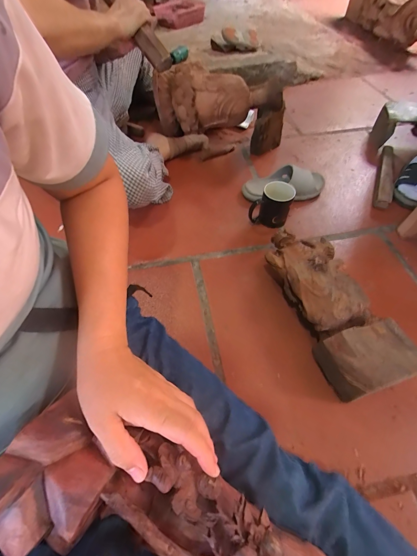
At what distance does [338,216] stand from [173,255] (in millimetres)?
467

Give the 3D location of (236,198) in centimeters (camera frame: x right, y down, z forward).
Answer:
(8.5, -23.7, 79.6)

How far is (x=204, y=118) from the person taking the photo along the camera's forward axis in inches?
32.59

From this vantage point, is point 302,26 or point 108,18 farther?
point 302,26

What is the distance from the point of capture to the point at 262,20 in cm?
189.5

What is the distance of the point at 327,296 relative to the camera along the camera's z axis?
0.510 metres

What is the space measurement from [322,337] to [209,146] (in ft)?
2.434

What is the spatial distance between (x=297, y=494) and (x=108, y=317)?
26.7 centimetres

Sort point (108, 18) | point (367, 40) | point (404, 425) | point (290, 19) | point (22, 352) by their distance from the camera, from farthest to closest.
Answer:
1. point (290, 19)
2. point (367, 40)
3. point (108, 18)
4. point (404, 425)
5. point (22, 352)

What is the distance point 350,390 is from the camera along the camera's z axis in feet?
1.445

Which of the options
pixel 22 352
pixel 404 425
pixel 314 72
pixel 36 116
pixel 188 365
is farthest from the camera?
pixel 314 72

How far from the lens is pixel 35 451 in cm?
21.4

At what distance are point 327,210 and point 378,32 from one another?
1.389 meters

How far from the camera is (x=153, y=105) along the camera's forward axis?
1024 millimetres

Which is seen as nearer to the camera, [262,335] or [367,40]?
[262,335]

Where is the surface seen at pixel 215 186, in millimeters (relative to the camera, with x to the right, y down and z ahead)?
(23, -285, 831)

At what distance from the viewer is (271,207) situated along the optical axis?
2.262 feet

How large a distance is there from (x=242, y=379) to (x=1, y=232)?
449 mm

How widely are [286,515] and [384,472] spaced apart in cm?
27.5

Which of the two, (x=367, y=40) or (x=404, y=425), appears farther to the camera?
(x=367, y=40)

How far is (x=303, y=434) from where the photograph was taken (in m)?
0.458

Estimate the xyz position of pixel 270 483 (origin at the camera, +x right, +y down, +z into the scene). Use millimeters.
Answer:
(64, 212, 274)

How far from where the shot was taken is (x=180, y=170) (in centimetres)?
87.4
